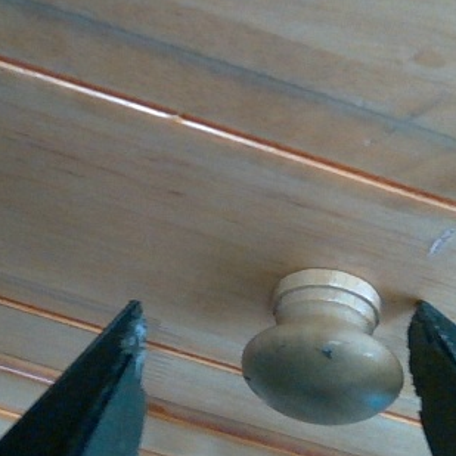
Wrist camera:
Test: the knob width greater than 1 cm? Yes.
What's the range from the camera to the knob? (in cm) About 8.5 cm.
